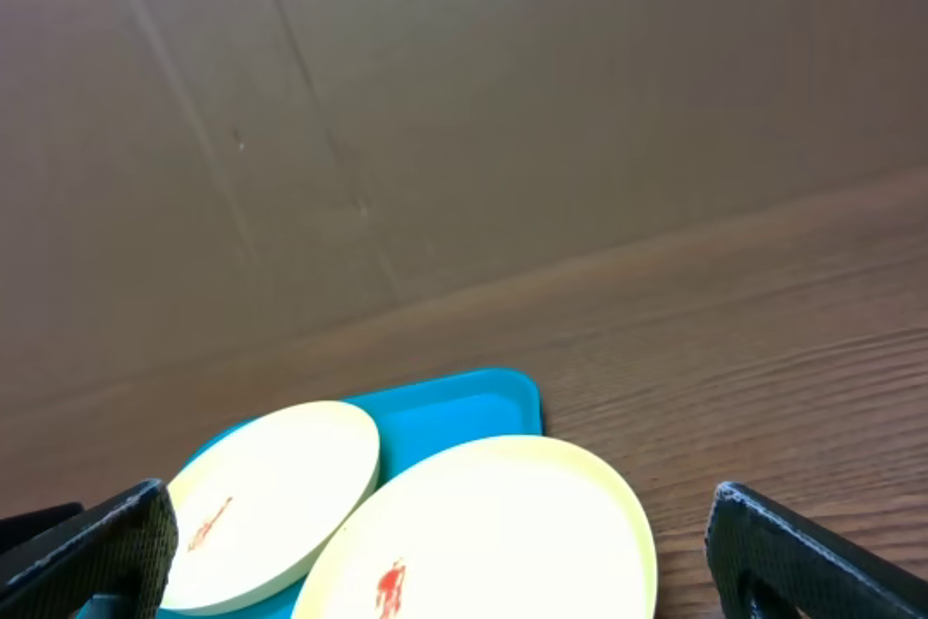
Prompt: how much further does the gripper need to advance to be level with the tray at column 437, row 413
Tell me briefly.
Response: 286 mm or so.

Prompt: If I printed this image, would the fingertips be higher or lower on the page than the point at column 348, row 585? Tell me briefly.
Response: The fingertips are higher in the image.

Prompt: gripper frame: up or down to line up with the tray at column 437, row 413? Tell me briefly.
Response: You'd move down.

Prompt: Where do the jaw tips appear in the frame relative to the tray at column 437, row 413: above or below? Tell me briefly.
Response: The jaw tips appear below the tray at column 437, row 413 in the frame.

